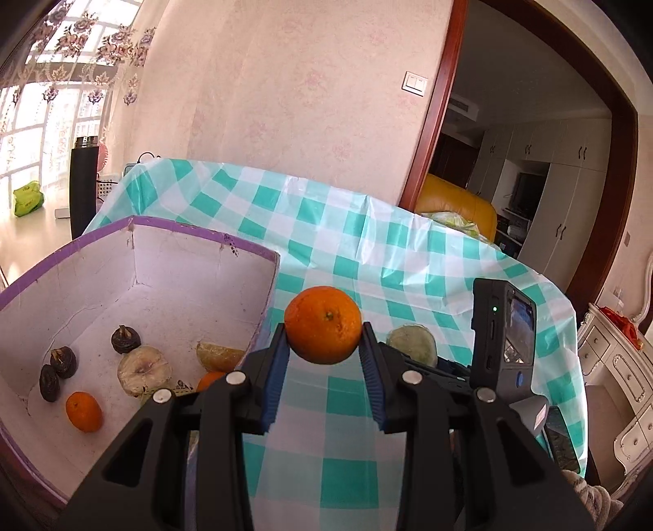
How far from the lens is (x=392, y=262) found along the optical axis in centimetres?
59.2

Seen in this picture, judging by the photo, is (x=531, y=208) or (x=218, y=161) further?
(x=531, y=208)

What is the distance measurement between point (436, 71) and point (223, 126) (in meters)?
0.89

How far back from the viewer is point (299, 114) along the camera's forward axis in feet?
2.75

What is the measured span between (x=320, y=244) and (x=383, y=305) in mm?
205

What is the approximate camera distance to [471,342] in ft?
1.44

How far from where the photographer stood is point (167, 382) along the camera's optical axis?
0.19 m

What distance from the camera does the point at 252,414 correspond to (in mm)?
65

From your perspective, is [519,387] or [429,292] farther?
[429,292]

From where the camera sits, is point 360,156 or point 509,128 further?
point 509,128

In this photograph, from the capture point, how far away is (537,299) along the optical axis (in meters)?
0.39

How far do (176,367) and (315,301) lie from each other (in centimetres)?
23.1

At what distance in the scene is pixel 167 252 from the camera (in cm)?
31.0

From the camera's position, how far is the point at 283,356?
0.336 ft

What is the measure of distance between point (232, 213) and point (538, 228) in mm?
2527

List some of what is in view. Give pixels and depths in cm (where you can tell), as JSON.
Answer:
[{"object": "tablecloth", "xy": [408, 261], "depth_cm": 59.2}, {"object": "small orange", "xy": [83, 411]}, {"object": "pale wrapped disc", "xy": [144, 369], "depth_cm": 18.8}, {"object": "box", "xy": [135, 261], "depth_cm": 31.0}]

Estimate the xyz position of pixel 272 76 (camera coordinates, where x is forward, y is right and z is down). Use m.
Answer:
(0.776, -0.211, -0.768)

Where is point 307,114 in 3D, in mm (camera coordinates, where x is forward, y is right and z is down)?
(835, -71, -593)
